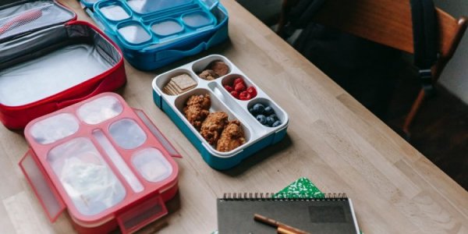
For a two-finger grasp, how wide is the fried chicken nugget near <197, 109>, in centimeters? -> About 4.2 centimeters.
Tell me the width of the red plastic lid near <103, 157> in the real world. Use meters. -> About 0.197 meters.
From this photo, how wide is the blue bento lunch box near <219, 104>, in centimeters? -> About 15.1 centimeters.
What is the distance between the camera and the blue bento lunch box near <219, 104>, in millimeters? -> About 1096 millimeters.
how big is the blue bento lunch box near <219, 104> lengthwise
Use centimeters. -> About 23.1 centimeters.
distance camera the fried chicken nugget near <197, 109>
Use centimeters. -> About 107.0 centimeters.
